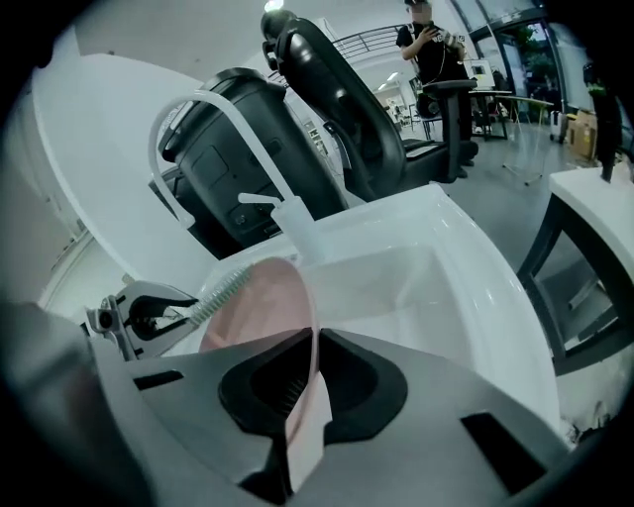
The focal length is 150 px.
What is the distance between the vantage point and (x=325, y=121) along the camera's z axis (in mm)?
459

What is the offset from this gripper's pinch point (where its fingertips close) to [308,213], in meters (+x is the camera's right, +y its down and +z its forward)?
(-0.011, -0.115, 0.122)

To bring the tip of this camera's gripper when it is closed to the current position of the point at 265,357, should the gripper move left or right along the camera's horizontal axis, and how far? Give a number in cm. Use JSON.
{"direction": "left", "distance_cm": 2.0}

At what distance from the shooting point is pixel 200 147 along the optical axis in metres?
0.391

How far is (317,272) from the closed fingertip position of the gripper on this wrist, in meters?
0.164

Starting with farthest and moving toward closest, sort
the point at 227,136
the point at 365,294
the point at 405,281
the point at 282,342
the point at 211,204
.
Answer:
the point at 211,204 > the point at 227,136 > the point at 365,294 > the point at 405,281 > the point at 282,342

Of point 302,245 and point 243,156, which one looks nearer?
point 302,245

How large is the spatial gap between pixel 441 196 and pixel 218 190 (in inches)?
27.36

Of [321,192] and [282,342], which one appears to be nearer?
[282,342]

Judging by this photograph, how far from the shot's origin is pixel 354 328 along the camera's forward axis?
0.292 meters

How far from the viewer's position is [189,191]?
0.637 meters

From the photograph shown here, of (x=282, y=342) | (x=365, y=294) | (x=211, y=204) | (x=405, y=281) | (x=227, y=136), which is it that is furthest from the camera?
(x=211, y=204)

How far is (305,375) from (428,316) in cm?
22.3

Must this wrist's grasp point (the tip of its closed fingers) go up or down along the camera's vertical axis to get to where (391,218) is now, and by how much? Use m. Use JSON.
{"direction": "up", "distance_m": 0.113}

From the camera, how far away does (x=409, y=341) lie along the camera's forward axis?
0.719 ft

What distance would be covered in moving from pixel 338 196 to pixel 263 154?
497 millimetres

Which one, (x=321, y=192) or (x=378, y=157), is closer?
(x=378, y=157)

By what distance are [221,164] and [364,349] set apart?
0.650 metres

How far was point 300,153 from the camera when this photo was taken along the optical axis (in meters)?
0.469

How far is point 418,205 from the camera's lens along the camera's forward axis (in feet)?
0.721

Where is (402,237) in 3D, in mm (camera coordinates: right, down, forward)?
(125, -24, 210)

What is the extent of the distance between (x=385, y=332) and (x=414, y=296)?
3.42 inches

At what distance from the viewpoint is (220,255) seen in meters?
0.714

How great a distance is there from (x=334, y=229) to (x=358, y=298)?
0.145 metres

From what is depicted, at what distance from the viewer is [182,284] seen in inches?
15.07

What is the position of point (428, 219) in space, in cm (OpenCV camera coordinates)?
(16.4, -5.1, 19.5)

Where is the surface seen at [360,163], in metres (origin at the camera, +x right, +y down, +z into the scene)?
(0.153, -0.340, 0.512)
